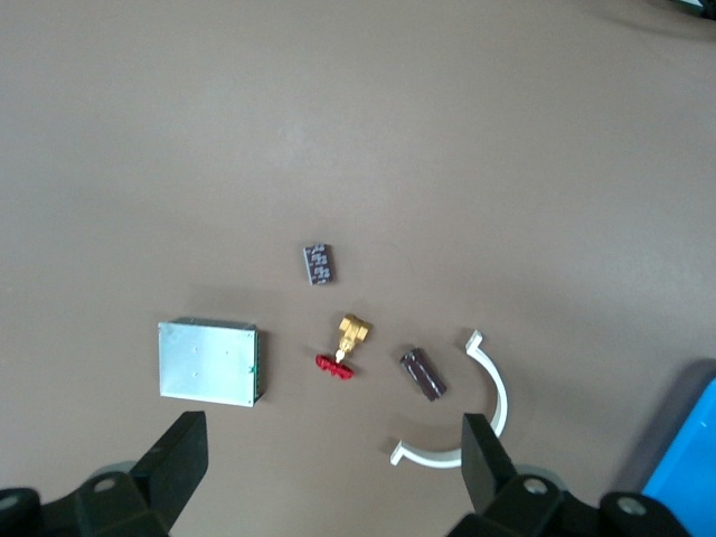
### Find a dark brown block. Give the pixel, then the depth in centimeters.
column 423, row 374, 52.8 centimetres

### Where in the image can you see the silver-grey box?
column 209, row 361

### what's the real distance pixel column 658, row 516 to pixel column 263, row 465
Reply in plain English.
Straight-line distance, pixel column 658, row 516 to pixel column 263, row 465: 58.3 centimetres.

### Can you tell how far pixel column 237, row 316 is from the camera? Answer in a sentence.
From the viewpoint of this photo, pixel column 237, row 316 is 57.4 centimetres away.

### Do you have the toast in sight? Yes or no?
no

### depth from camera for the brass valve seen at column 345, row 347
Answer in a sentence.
The photo places the brass valve seen at column 345, row 347 at a depth of 53.1 centimetres.

